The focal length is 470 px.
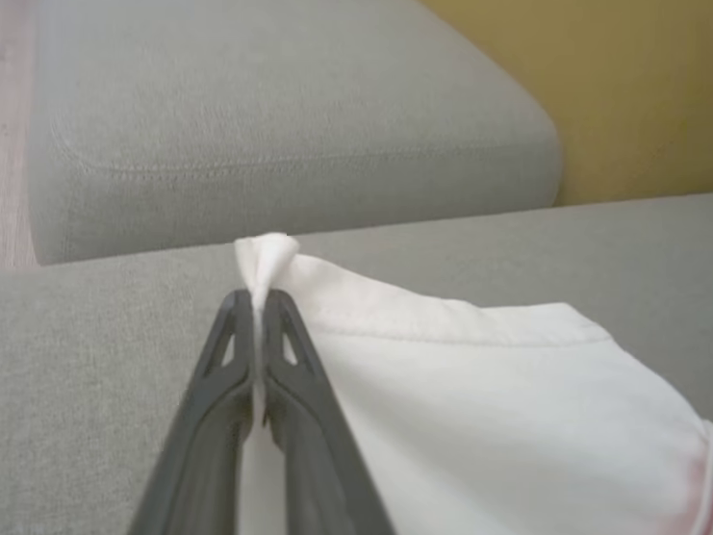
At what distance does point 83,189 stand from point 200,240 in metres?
0.10

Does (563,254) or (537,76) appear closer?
(563,254)

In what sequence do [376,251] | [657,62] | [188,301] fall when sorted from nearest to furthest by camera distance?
[188,301]
[376,251]
[657,62]

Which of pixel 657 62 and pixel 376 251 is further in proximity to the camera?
pixel 657 62

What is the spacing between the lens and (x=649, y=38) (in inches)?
20.90

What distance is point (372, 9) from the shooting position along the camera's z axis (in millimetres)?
641

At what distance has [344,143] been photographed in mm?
433

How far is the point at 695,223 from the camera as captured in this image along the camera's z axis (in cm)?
41.2

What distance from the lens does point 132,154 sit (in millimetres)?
352

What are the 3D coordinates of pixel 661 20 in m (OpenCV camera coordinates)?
(0.298, -0.245, 0.519)

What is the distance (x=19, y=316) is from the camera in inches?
7.93

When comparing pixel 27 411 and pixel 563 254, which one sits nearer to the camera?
pixel 27 411

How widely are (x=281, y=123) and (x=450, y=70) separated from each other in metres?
0.24

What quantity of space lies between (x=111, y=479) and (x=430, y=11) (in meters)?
0.77

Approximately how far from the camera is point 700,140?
1.808 feet

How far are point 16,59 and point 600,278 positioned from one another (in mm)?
1307

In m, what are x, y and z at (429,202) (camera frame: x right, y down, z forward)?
(0.070, -0.064, 0.487)

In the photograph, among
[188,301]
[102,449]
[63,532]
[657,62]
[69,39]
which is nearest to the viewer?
[63,532]

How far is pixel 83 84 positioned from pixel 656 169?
1.976ft

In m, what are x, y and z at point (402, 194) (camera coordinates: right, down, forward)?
(0.042, -0.070, 0.469)

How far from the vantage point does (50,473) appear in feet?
0.51

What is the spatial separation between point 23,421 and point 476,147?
1.494 feet

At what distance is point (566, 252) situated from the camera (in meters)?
0.34
